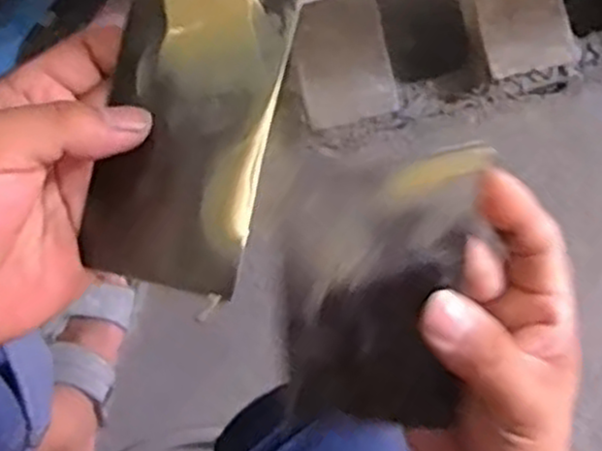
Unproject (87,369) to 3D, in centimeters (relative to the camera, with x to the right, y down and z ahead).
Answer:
(-20.0, 13.5, 72.4)

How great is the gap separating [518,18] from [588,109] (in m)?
0.132

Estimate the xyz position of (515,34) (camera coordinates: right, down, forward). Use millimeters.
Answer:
(244, -218, 861)

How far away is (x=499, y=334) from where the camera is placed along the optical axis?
0.283 meters

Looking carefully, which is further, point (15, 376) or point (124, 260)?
point (15, 376)

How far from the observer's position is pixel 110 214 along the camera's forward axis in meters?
0.282

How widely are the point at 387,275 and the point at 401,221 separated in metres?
0.025

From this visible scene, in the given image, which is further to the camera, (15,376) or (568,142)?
(568,142)

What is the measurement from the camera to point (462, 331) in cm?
28.0

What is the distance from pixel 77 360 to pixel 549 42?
2.003 feet

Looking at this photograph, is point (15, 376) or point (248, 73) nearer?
point (248, 73)

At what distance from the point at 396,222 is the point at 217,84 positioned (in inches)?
3.11

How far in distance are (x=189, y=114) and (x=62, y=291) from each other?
0.081 meters

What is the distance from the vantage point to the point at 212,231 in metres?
0.256

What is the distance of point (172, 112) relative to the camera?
276mm

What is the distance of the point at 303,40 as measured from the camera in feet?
2.849

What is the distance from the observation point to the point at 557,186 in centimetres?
82.0

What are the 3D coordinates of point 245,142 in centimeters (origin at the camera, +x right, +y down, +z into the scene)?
(-1.8, -2.8, 25.6)

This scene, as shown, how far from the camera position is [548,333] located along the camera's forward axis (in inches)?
11.94

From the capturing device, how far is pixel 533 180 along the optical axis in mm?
827

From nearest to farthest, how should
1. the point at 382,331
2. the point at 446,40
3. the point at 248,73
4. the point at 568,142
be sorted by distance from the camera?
the point at 248,73
the point at 382,331
the point at 568,142
the point at 446,40

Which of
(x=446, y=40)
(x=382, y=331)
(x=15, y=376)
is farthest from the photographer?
(x=446, y=40)
